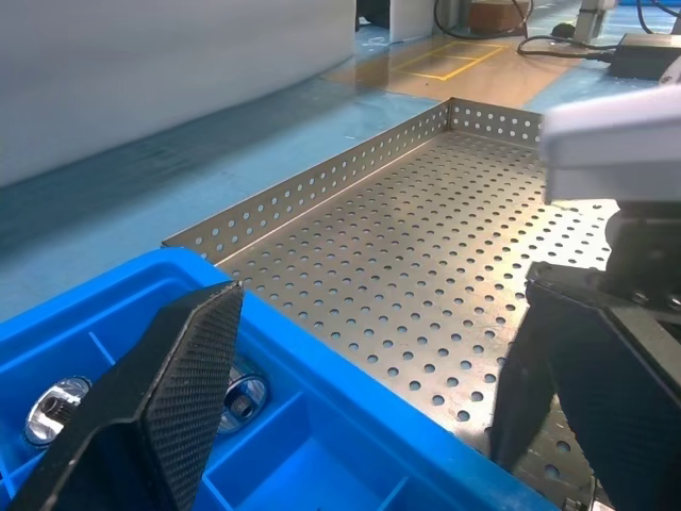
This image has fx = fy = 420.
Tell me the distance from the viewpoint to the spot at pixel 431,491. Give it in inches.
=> About 5.5 in
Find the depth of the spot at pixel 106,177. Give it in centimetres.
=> About 45.5 cm
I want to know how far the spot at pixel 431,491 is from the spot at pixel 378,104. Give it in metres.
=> About 0.558 m
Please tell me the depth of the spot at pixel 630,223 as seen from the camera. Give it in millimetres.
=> About 114 mm
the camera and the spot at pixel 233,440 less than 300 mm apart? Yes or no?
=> Yes
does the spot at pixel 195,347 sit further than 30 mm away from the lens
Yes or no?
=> Yes
